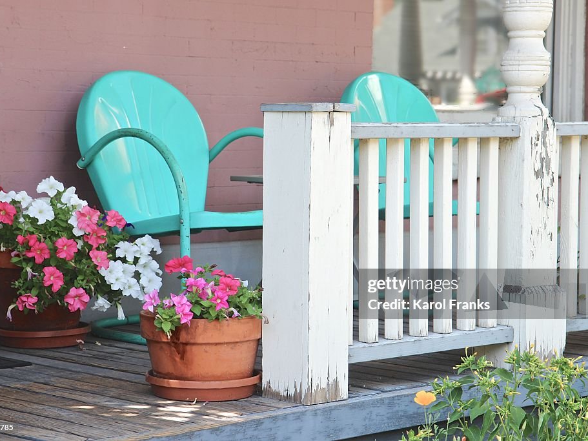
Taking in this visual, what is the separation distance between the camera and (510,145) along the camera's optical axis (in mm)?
6031

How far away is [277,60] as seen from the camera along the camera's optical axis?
854 centimetres

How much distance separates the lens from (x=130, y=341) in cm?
692

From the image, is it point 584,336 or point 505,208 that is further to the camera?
point 584,336

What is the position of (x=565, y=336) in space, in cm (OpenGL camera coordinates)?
(84, -36, -625)

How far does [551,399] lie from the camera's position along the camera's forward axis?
440 centimetres

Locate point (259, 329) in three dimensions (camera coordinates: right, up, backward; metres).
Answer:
(-0.09, -0.28, -5.21)

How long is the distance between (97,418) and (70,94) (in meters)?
2.76

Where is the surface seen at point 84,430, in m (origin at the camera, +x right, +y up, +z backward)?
(-0.48, -0.48, -4.60)

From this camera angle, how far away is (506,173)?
6.05 metres

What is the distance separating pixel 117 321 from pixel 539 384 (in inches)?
118

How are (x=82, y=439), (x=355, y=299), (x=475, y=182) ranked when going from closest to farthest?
1. (x=82, y=439)
2. (x=475, y=182)
3. (x=355, y=299)

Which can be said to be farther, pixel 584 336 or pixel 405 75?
pixel 405 75

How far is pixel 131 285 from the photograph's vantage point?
6.59 m

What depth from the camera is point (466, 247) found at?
232 inches

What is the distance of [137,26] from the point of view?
771cm

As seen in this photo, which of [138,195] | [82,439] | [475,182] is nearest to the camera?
[82,439]

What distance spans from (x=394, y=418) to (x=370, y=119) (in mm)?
3265

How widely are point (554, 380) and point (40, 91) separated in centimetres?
330

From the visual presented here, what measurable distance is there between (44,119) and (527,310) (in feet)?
6.90

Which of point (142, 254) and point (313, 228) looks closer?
point (313, 228)

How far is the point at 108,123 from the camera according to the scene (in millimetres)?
7180

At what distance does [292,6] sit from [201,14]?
65 centimetres
